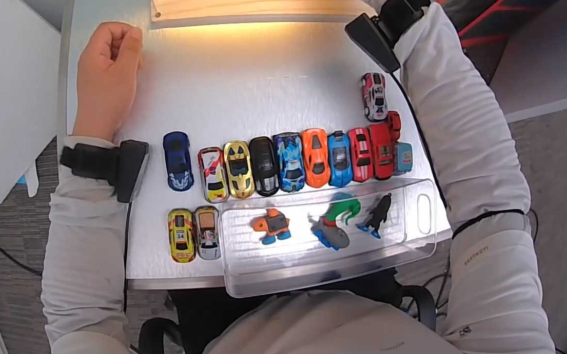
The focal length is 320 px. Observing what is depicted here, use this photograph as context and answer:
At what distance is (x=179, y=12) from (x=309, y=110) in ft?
0.69

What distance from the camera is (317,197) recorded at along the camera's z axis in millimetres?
395

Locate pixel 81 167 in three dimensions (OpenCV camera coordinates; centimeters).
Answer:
(-21.0, -0.3, 28.3)

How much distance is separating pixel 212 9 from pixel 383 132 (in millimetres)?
271

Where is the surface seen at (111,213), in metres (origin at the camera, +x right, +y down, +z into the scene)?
(-0.185, 0.046, 0.309)

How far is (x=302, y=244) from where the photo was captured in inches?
15.31

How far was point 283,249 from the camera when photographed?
385mm

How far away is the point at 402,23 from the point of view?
27.0cm

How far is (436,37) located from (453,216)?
176 millimetres

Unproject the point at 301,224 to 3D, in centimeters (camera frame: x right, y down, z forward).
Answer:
(2.3, 6.0, 39.2)

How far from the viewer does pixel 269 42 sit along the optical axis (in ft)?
1.22

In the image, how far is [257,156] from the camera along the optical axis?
366 mm

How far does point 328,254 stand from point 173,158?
0.743 ft

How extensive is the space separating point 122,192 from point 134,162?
3.8 cm

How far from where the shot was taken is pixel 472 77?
25.7 cm

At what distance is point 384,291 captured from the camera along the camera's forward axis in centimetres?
56.9

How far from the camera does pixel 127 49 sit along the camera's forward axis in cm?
28.1
